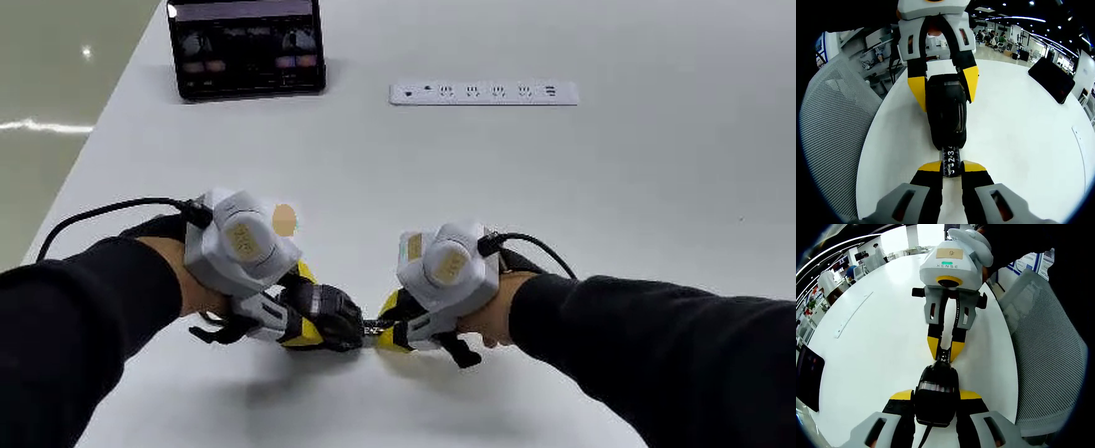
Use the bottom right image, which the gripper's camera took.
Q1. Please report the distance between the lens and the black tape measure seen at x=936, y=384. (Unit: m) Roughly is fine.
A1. Approximately 0.09 m.

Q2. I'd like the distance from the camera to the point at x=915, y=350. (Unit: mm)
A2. Approximately 206 mm.

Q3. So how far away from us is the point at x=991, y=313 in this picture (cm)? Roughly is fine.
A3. Approximately 27 cm.

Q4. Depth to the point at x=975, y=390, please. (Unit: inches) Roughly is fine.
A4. Approximately 6 in.

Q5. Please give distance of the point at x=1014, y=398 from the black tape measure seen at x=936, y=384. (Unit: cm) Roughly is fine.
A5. Approximately 19 cm.

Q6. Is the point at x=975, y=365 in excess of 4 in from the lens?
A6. Yes.

